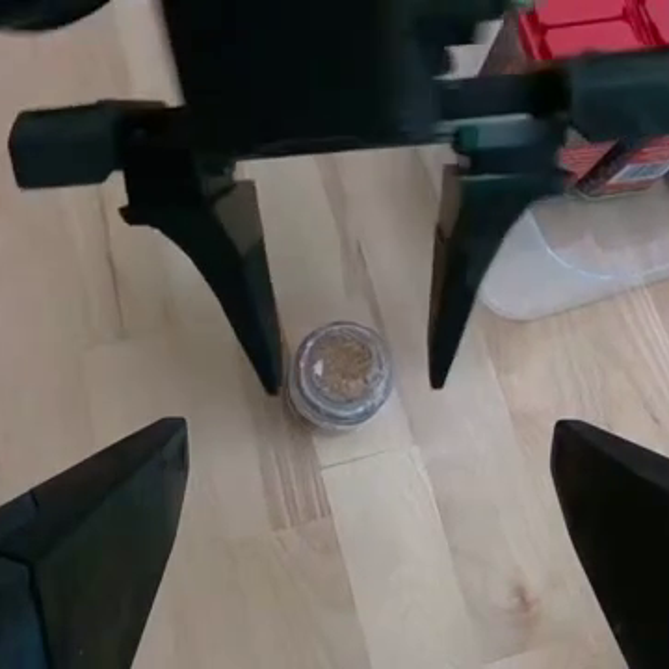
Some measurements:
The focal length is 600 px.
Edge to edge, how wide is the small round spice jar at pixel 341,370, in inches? Probably around 1.5 in.
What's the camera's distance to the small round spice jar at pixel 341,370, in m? I'd estimate 0.231 m.
